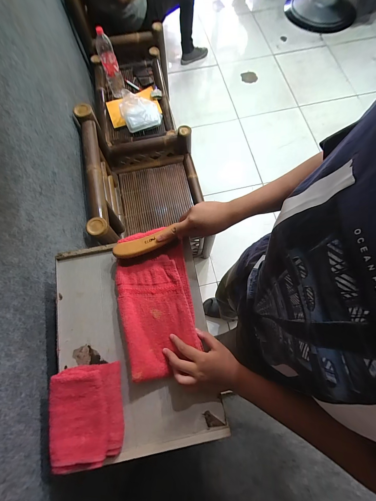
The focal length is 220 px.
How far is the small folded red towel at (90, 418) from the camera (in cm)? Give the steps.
Edge pixels: (86, 364), (86, 469)
Real size ≈ 18.6 cm
Size in pixels = 469 − 364 = 105 px
Depth = focal length × real size ÷ size in pixels = 220 × 18.6 ÷ 105 = 39.0 cm
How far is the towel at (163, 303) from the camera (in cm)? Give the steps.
Edge pixels: (145, 255), (168, 375)
Real size ≈ 25.1 cm
Size in pixels = √((168 − 145)² + (375 − 255)²) = 122 px
Depth = focal length × real size ÷ size in pixels = 220 × 25.1 ÷ 122 = 45.3 cm
